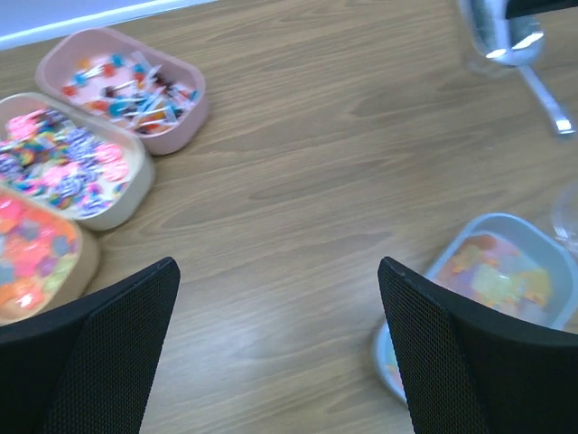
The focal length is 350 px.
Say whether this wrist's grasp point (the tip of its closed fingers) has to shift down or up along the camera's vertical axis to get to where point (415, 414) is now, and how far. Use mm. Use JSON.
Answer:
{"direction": "down", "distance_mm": 41}

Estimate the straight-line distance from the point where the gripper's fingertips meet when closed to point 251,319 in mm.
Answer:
198

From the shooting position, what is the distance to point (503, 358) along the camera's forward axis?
0.06 m

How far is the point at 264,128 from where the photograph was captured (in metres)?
0.41

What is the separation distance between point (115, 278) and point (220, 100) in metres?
0.23

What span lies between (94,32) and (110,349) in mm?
453

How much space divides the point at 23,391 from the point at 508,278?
0.36m

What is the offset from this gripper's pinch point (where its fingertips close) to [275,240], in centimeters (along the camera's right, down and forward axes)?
(-0.9, 0.0, 21.0)

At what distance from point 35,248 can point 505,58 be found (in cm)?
45.4

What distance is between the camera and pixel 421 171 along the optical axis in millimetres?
384

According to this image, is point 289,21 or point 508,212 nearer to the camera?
point 508,212

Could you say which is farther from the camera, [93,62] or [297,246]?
[93,62]

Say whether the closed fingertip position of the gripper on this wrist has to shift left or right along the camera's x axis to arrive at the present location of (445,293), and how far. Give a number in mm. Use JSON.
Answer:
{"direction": "right", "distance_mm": 52}

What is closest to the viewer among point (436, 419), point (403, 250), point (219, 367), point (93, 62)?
point (436, 419)

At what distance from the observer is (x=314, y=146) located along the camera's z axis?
39.8 cm

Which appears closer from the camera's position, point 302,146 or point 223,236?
point 223,236

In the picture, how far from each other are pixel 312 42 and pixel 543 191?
324 mm

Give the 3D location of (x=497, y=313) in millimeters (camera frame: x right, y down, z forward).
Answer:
(53, 24, 90)

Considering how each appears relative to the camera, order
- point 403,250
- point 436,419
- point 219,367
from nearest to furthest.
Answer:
point 436,419, point 219,367, point 403,250

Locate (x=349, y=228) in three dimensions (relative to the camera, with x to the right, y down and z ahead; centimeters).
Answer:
(5.9, 0.7, 36.2)

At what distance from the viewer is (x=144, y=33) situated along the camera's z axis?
46.8 cm

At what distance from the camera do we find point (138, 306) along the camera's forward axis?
111mm

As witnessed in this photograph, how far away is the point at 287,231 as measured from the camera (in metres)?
0.36

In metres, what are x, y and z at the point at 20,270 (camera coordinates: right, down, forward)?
(-0.265, 0.048, 0.342)

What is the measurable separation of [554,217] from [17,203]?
0.56 meters

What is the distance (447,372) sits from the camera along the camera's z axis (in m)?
0.09

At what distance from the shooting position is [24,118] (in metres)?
0.38
